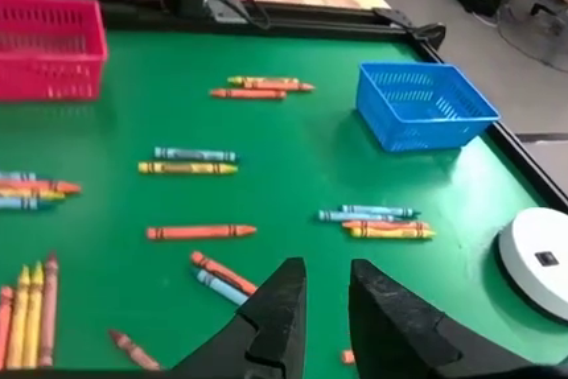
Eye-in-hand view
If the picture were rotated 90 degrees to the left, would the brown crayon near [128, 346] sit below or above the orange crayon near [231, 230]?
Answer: Below.
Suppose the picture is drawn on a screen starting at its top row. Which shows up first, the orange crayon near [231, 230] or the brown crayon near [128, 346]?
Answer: The orange crayon.
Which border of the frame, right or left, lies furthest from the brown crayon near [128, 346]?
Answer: Right.
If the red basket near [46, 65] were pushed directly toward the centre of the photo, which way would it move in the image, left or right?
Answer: Right.
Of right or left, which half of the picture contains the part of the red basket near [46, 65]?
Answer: Left.
